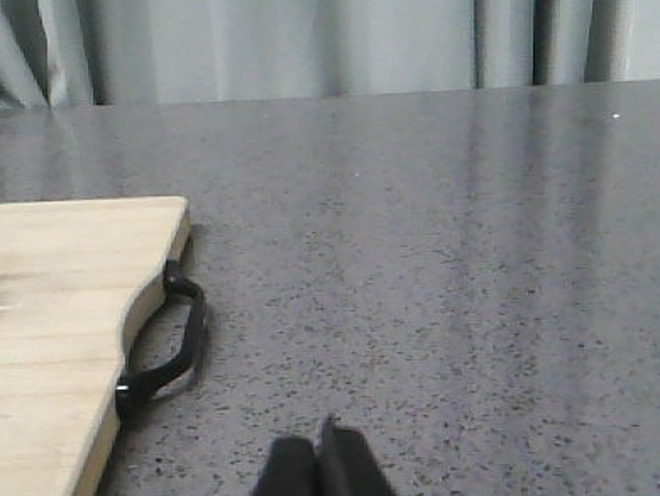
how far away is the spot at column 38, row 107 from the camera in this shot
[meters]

The range from the camera to the spot at column 38, row 107 is 0.751 meters.

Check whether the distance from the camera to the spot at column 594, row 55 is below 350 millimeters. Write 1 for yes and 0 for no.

0

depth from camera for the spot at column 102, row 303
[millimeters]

Measured from the camera, the spot at column 102, row 303 is 331 millimeters away.

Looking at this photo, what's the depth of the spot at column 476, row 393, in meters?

The distance between the lens and the spot at column 476, row 393 is 0.295 meters.

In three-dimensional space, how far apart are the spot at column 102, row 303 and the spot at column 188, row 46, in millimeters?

As the crow flies, the spot at column 102, row 303 to the spot at column 188, row 46 is 466 millimeters.

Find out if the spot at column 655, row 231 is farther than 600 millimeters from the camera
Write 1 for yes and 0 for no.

0

